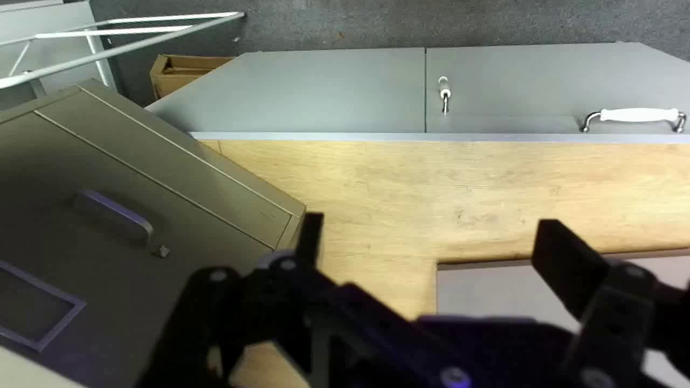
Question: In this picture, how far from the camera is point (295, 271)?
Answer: around 11.4 centimeters

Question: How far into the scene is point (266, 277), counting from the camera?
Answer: around 11.5 centimeters

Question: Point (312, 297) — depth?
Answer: around 9.8 centimeters

